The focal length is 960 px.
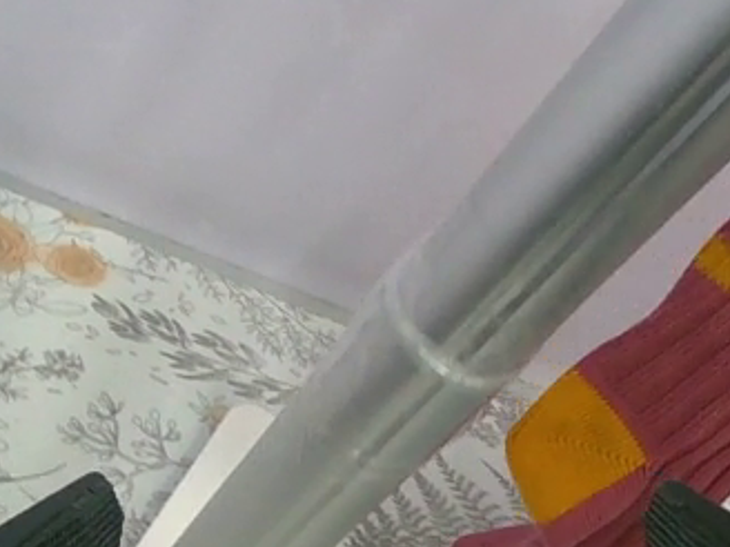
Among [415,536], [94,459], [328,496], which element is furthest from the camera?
[415,536]

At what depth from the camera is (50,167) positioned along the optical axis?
0.505m

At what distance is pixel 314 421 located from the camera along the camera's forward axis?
0.160 meters

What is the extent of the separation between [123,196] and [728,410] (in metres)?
0.339

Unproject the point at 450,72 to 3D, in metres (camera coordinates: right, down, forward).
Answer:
(0.041, -0.094, 0.465)

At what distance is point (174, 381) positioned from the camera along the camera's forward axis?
1.466ft

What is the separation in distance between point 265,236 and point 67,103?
0.119 metres

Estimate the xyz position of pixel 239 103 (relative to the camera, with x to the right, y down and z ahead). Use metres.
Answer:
(-0.060, -0.081, 0.478)

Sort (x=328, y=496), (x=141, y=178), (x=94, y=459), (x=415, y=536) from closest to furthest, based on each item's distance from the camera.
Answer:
(x=328, y=496)
(x=94, y=459)
(x=415, y=536)
(x=141, y=178)

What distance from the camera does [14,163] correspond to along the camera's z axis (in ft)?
1.648

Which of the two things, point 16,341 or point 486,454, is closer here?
point 16,341

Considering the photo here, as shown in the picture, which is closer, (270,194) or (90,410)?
(90,410)

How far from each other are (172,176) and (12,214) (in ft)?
0.266

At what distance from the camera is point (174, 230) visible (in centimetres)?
52.7

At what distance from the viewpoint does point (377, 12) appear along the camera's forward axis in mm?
449

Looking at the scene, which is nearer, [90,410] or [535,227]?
[535,227]

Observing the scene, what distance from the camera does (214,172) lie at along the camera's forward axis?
0.504m

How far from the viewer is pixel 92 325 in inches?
17.60

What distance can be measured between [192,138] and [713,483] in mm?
306

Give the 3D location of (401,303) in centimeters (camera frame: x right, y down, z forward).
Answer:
(0.6, 0.5, 14.5)

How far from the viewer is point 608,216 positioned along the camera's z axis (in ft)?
0.410

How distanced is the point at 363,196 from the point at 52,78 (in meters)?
0.162
